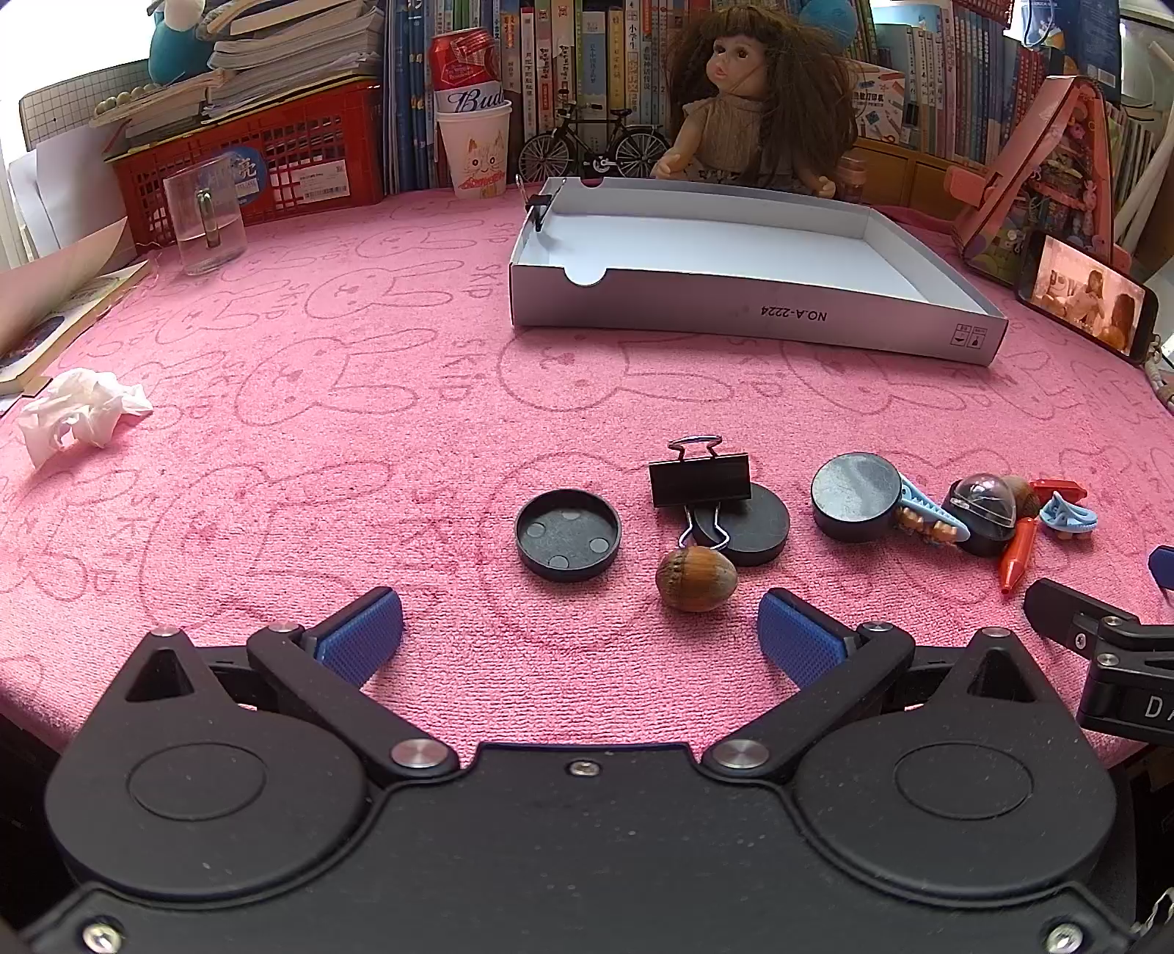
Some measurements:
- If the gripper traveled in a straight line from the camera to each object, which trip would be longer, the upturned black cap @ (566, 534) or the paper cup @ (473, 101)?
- the paper cup
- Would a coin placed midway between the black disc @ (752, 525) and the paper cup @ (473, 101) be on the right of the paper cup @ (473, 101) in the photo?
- yes
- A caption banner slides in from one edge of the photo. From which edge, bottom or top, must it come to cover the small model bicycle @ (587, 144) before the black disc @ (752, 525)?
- top
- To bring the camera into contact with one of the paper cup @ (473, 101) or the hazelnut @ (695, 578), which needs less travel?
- the hazelnut
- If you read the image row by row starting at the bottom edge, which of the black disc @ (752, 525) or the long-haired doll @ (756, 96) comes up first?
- the black disc
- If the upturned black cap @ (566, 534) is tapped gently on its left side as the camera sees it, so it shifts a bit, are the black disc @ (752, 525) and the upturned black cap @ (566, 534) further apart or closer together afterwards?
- closer together
